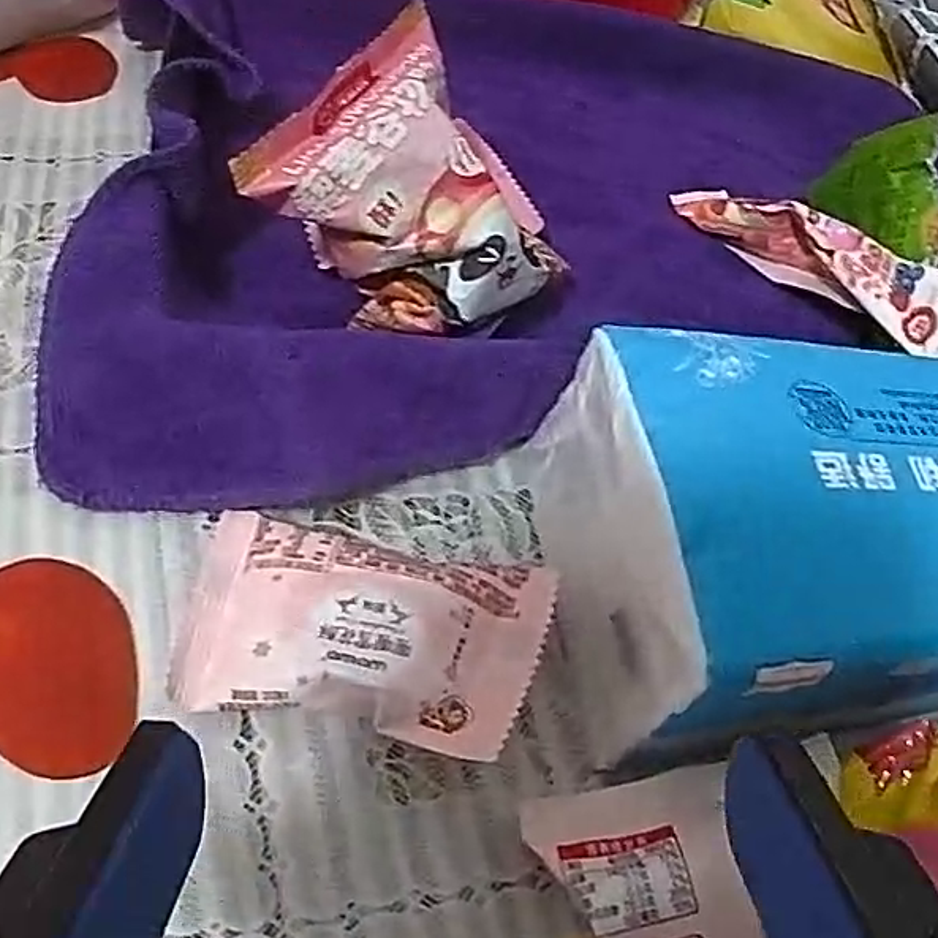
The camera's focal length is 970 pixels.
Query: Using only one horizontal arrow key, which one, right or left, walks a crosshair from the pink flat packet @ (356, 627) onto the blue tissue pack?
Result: right
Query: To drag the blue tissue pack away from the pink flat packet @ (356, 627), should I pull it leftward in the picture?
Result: no
